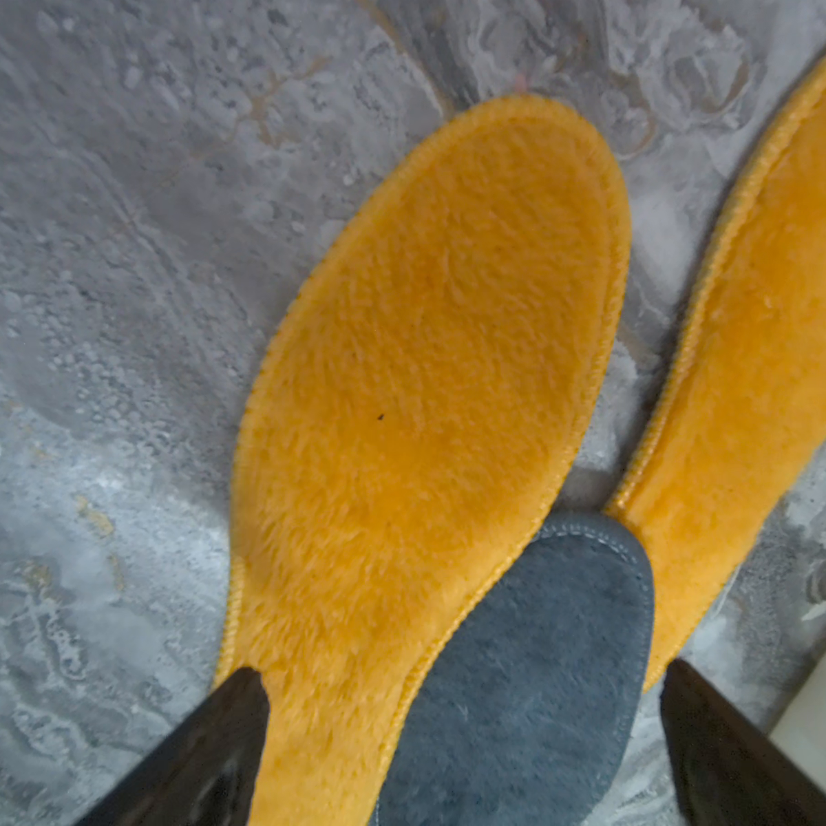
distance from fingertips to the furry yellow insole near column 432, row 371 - 6.4 centimetres
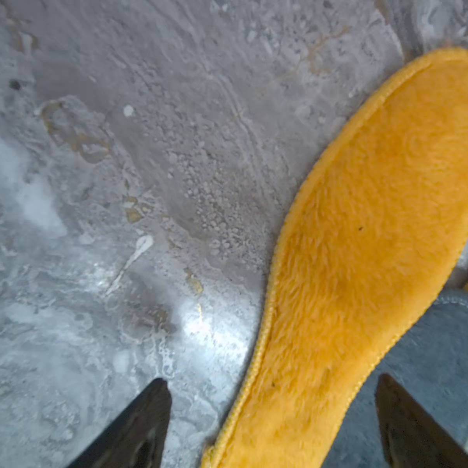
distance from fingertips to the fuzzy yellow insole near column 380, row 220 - 7.4 centimetres
